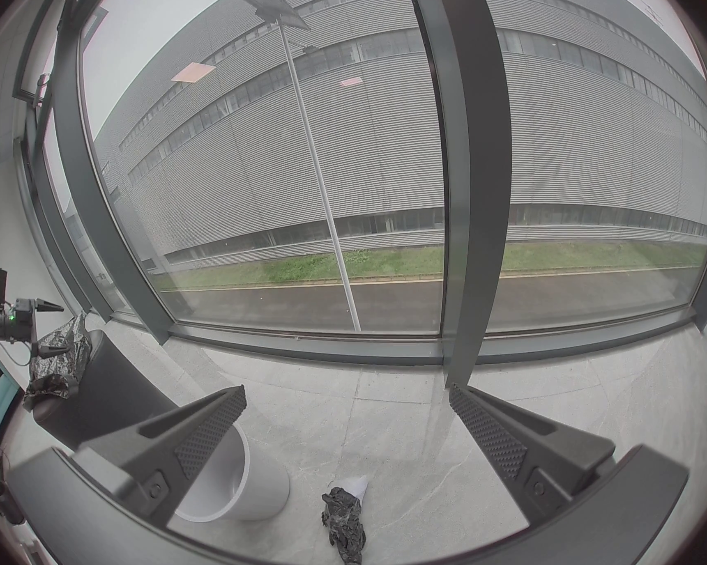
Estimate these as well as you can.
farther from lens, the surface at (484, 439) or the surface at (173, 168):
surface at (173, 168)
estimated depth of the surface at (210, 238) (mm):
624
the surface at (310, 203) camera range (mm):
497
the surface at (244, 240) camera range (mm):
602
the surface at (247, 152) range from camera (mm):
444
